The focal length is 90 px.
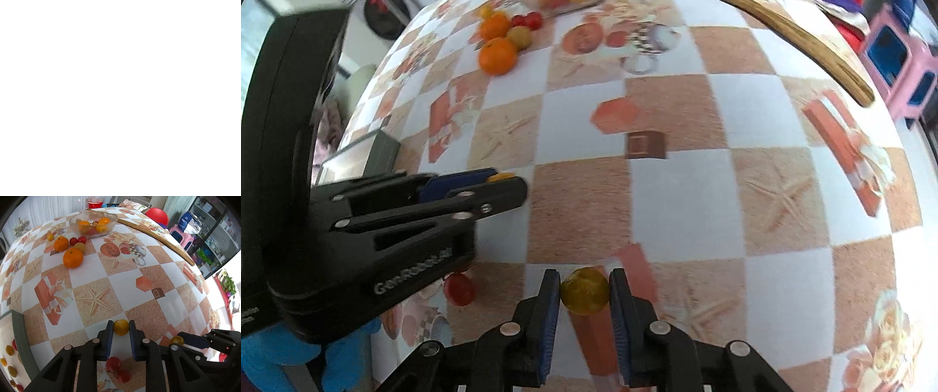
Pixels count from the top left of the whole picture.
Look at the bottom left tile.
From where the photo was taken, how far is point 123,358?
115 millimetres

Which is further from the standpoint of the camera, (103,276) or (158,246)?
(158,246)

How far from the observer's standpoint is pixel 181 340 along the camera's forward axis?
10.7 centimetres

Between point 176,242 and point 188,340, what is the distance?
341 mm

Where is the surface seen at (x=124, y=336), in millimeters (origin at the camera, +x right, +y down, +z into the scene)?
(4, 55, 127)

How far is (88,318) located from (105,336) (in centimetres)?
5.1

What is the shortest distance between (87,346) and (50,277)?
0.148 metres

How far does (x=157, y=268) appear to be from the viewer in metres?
0.188

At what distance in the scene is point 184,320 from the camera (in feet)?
0.509

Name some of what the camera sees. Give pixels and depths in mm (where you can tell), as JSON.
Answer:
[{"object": "counter", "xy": [135, 289], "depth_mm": 157}, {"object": "bowl", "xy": [93, 223], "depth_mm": 176}, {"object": "tray", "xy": [19, 331]}, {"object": "yellow tomato", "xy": [121, 327], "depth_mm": 113}]

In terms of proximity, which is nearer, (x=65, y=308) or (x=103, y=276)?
(x=65, y=308)

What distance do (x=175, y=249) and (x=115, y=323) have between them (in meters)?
0.279

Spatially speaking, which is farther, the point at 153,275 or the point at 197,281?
the point at 197,281

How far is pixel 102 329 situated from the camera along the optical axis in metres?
0.125

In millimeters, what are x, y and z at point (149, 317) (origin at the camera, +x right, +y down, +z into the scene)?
(45, 30, 144)

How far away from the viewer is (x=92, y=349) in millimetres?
66

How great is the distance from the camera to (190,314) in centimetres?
16.5

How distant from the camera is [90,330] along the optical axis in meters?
0.121
